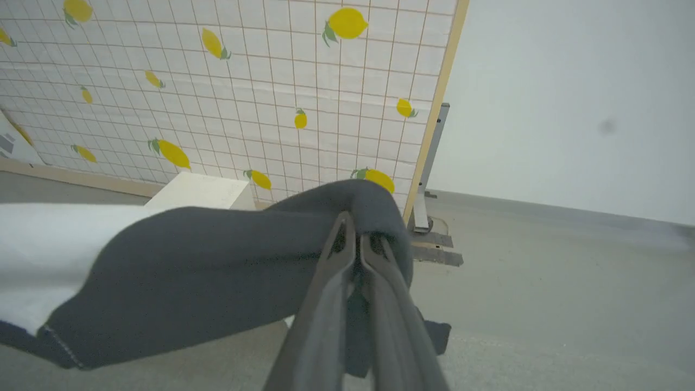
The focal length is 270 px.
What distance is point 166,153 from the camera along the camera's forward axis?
0.753 m

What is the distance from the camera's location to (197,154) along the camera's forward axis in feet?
2.416

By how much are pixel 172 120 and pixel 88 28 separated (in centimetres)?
24.9

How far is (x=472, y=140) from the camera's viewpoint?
755mm

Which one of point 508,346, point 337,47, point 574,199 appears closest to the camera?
point 337,47

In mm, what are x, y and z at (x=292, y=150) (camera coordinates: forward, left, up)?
(674, 138, 111)

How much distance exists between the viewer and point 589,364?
1.811 feet

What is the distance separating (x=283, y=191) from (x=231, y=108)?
256 mm

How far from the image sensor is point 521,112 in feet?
2.244

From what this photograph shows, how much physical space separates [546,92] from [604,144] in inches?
9.46

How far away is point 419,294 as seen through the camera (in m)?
0.671

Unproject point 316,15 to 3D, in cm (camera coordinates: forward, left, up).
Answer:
(47.9, 5.6, 32.5)

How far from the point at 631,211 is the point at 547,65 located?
1.966ft

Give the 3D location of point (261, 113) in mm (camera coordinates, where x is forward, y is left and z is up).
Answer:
(622, 201, 190)

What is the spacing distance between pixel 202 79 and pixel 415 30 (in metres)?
0.465

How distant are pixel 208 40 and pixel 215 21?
41 millimetres

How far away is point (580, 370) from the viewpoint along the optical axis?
1.788ft

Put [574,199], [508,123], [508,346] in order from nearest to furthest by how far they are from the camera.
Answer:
1. [508,346]
2. [508,123]
3. [574,199]

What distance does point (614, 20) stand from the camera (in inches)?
20.93

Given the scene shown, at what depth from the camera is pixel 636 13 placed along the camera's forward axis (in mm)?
516

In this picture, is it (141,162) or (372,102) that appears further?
(141,162)

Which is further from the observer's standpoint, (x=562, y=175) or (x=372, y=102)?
(x=562, y=175)

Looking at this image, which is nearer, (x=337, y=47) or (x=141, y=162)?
(x=337, y=47)
